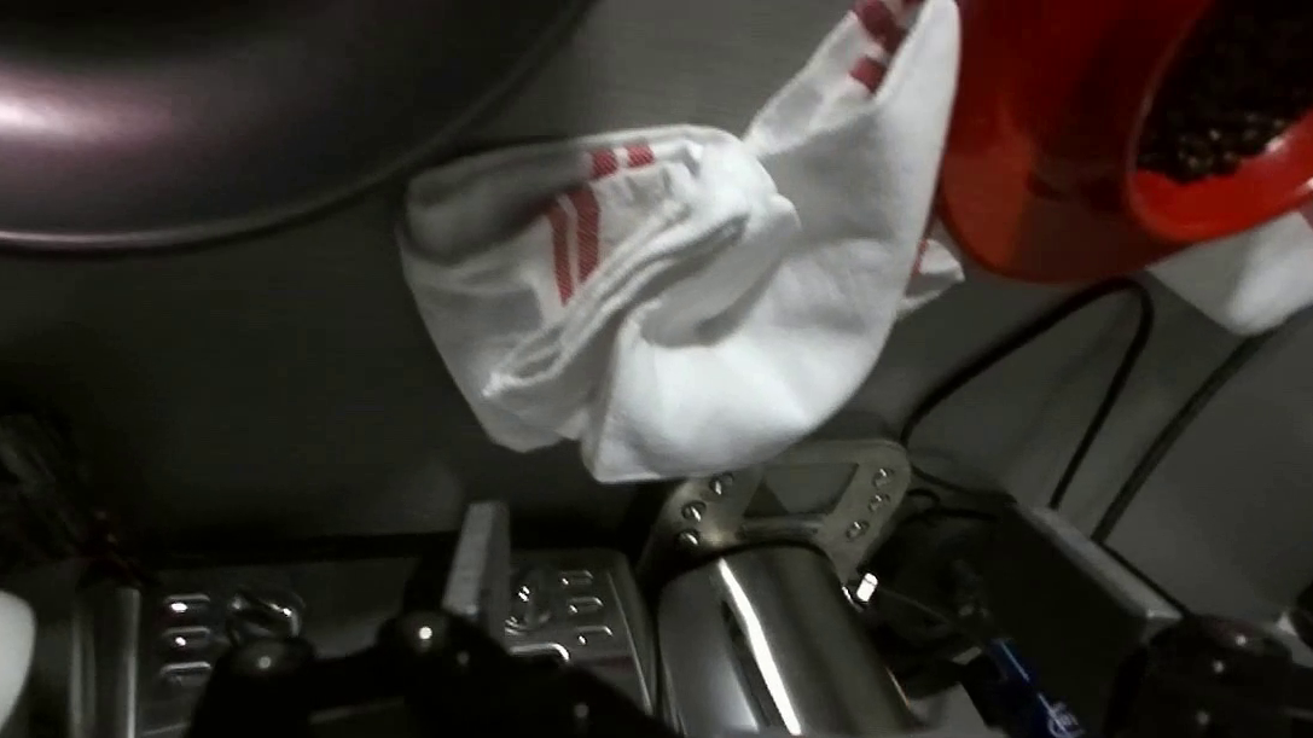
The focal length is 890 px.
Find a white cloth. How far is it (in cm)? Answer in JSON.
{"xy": [666, 273], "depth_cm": 32.5}
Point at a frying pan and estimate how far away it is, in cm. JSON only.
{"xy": [64, 125], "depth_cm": 25.3}
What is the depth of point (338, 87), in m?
0.260
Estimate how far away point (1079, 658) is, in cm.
13.1
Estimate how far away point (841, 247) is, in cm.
34.7
